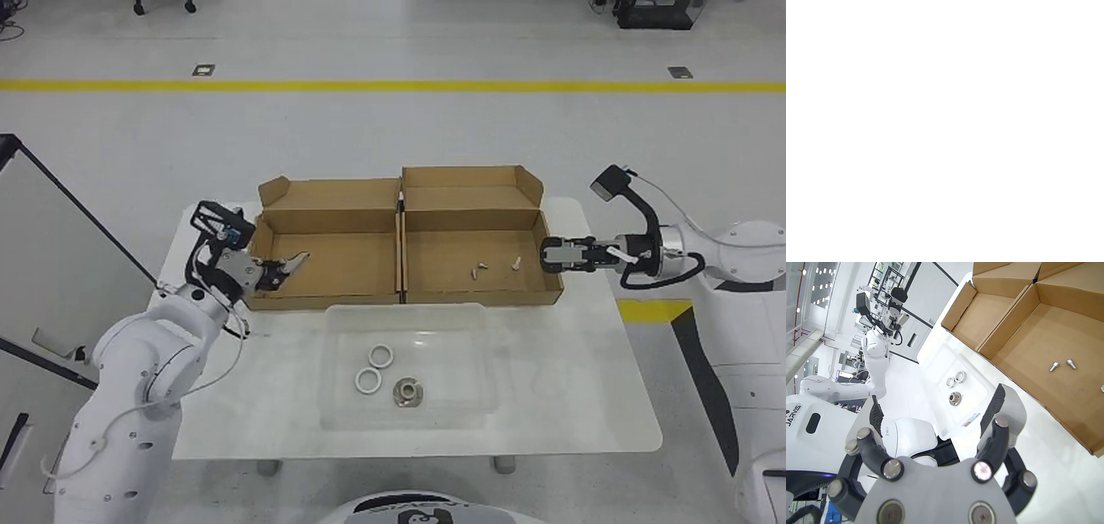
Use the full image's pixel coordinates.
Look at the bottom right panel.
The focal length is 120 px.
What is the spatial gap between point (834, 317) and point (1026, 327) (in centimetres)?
760.5

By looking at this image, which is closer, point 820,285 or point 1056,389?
point 1056,389

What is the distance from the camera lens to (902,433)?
476 mm

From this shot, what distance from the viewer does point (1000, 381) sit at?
342mm

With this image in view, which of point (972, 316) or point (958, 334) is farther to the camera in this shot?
point (958, 334)

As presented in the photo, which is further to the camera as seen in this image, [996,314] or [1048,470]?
[996,314]

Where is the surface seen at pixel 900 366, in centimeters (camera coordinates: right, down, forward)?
(-115.6, -66.2, 367.5)

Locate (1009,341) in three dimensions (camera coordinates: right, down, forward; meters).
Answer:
(0.218, -0.143, 0.347)

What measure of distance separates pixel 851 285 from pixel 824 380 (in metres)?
6.619

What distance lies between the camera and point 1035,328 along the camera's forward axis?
295 mm

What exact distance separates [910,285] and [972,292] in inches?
19.82

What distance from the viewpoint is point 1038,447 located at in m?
0.235

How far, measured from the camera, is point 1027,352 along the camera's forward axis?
29.8cm

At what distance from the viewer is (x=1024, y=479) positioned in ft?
0.198

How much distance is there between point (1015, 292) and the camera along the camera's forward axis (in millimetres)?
339

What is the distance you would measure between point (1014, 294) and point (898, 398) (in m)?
3.226

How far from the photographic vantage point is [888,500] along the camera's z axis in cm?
4.7

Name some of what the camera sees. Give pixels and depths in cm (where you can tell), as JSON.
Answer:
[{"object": "rings", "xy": [954, 379]}, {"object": "bolts", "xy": [1054, 365], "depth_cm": 23.9}, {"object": "flange", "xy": [954, 397], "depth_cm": 44.2}]
